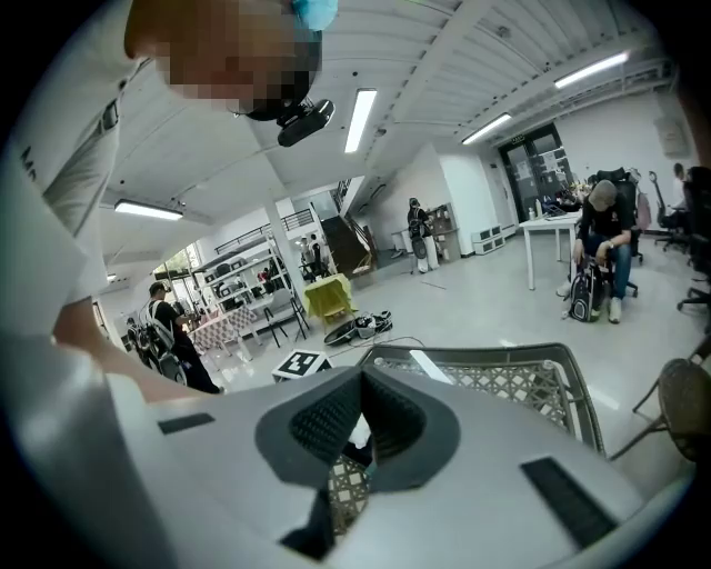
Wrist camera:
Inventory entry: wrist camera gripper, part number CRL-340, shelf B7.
Question: Does the spot at (354, 306) fall at a range of less than 2 m from the camera? Answer yes or no.
Answer: No

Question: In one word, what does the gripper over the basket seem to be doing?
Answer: Grasping

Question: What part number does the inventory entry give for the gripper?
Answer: The part number given is CRL-340.

Question: Check whether the distance from the camera to the spot at (208, 326) is below 1.1 m. Answer yes or no.
Answer: No

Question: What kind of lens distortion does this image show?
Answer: Fisheye, with dark corners

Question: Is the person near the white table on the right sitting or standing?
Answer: Sitting down

